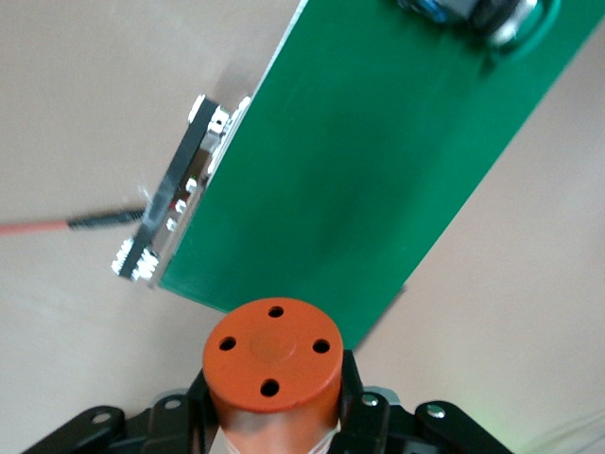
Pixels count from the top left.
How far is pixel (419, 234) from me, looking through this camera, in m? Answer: 0.241 m.
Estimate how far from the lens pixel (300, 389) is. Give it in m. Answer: About 0.108 m.
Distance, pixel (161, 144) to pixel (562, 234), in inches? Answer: It comes to 14.5 in.
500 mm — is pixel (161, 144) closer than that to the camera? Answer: Yes.
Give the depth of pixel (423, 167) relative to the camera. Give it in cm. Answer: Depth: 22.4 cm.
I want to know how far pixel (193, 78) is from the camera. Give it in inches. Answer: 9.9 in.
